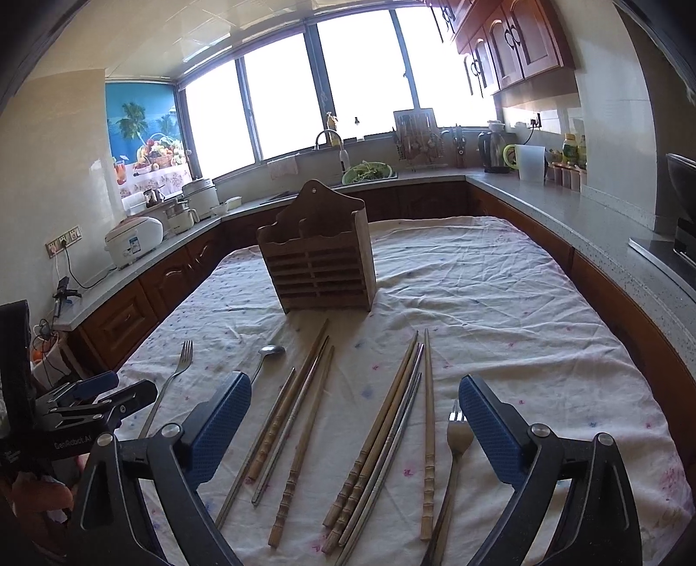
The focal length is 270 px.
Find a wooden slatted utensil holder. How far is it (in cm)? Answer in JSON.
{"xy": [317, 248], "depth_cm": 34.5}
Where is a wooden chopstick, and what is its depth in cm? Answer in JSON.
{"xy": [298, 453], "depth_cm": 20.1}
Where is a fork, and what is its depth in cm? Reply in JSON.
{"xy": [187, 350], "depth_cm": 35.6}
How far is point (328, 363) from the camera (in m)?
0.296
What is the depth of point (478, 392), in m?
0.091
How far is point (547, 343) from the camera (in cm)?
24.1
